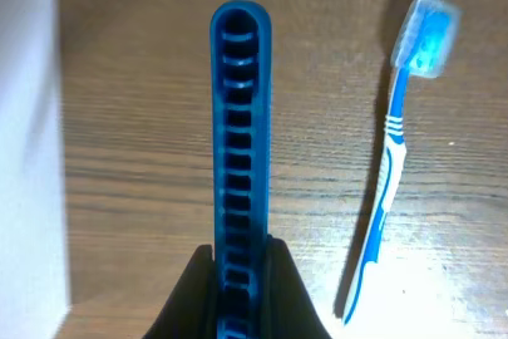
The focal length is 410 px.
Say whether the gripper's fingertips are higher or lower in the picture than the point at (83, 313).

The gripper's fingertips are higher in the picture.

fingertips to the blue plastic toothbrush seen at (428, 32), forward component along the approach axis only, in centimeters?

Looks like 12.8 cm.

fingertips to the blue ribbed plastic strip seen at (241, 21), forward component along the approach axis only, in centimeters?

Looks like 1.1 cm.

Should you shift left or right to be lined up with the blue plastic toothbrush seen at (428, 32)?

Right, as far as I can tell.

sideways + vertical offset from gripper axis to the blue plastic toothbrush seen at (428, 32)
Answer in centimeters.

To center the blue plastic toothbrush seen at (428, 32) on the tool axis, the gripper moves 10.1 cm to the right and 2.6 cm up.

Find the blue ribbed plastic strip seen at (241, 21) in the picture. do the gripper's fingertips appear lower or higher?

The gripper's fingertips are lower in the picture.

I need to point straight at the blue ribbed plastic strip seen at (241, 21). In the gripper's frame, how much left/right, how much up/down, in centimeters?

Move the gripper 0.4 cm to the right and 5.4 cm up.

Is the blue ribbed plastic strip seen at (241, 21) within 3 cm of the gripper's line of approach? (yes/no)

No.

